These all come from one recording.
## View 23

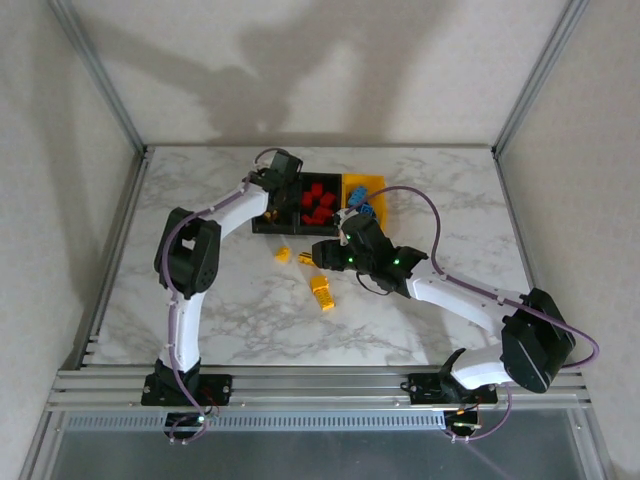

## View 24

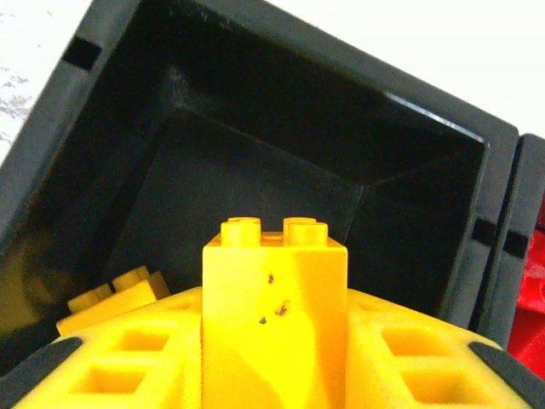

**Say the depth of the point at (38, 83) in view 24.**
14.9 cm, roughly.

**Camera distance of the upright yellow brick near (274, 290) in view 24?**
7.3 cm from the camera.

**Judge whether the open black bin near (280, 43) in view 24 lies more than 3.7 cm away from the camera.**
Yes

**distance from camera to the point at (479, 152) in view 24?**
9.6 cm or so.

